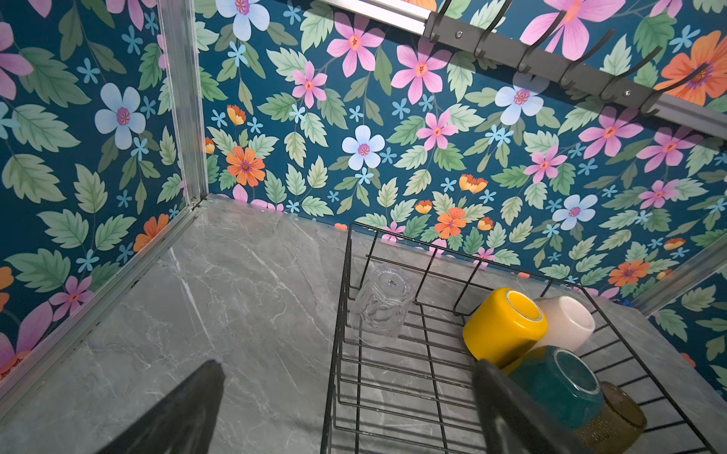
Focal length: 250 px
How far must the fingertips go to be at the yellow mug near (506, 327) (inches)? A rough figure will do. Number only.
14
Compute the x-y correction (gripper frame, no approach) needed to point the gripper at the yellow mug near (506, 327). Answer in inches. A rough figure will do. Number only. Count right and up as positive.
[9, -7]
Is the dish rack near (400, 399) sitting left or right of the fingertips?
right
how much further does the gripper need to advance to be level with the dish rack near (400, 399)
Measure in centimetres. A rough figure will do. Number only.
15
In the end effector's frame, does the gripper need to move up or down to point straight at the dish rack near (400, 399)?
down
